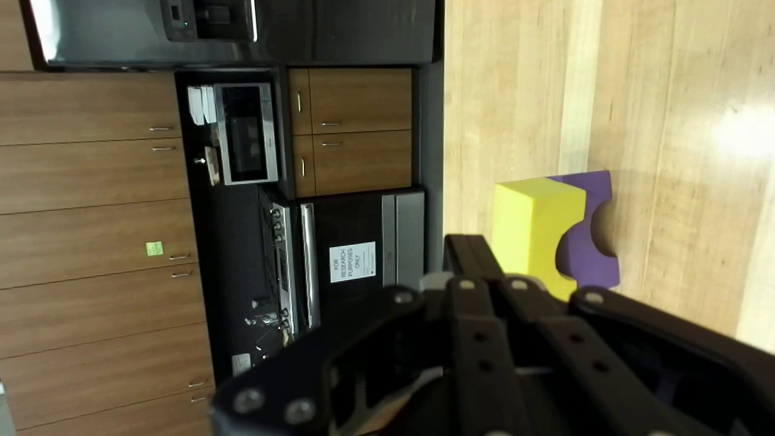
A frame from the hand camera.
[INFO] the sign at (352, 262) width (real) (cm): 30
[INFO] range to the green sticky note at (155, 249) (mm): 2565
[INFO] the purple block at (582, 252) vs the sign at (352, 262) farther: sign
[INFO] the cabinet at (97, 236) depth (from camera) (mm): 2423
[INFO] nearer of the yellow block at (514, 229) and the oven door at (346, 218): yellow block
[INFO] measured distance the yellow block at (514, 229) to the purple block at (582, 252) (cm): 5
